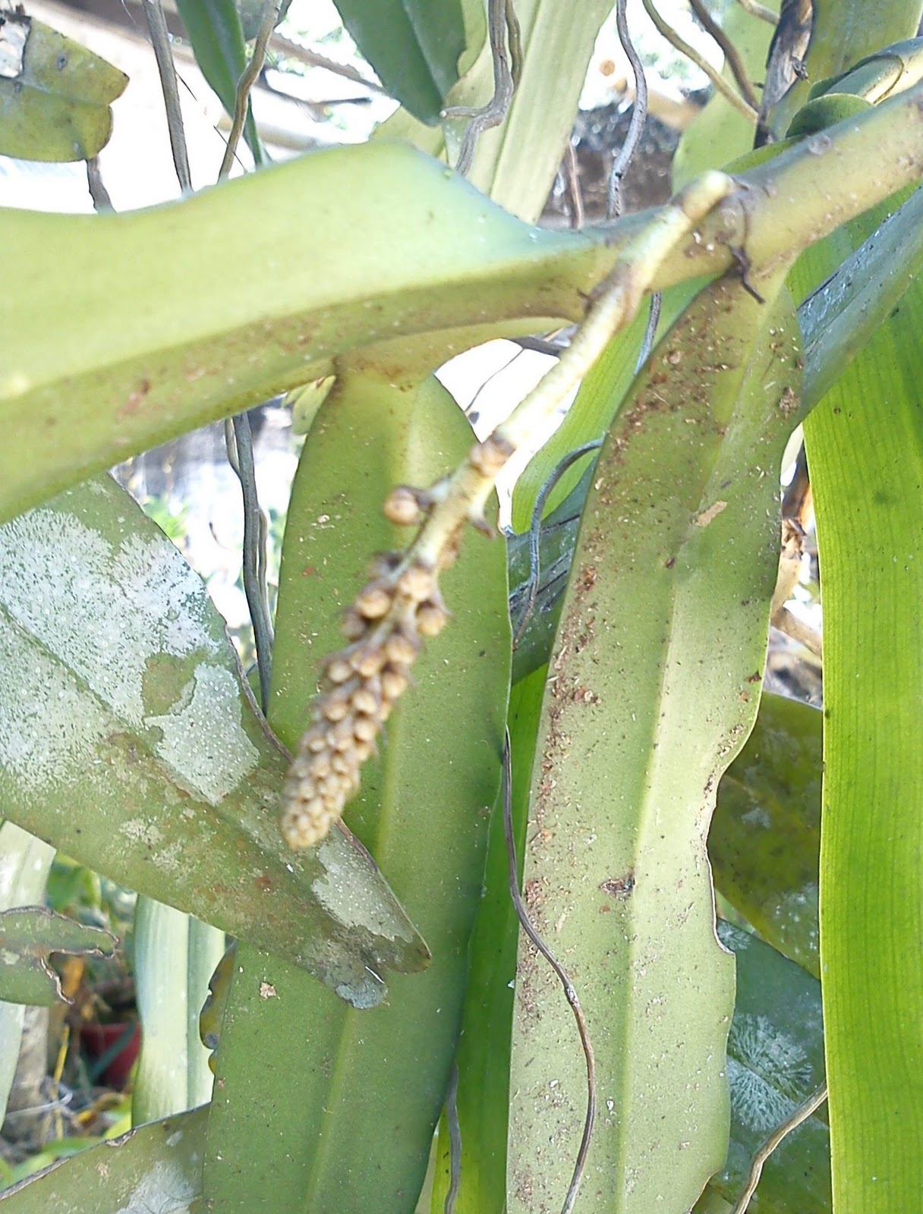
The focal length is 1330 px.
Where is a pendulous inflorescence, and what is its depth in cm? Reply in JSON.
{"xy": [362, 679], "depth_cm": 19.4}
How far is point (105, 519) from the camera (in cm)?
27.4
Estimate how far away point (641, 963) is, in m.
0.285
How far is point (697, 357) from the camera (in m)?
0.260
